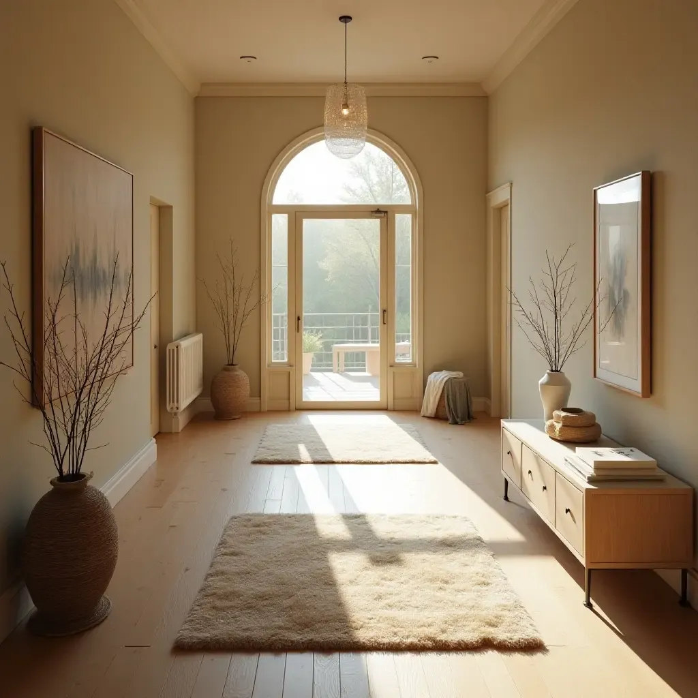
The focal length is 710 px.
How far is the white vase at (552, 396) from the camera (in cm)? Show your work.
Endpoints: (544, 374), (552, 418)
Actual size ≈ 25.6 cm
Size in pixels = sqrt((552 - 544)^2 + (418 - 374)^2) = 45 px
Distance from the camera = focal length * actual size / size in pixels = 710 * 25.6 / 45 = 403.9 cm
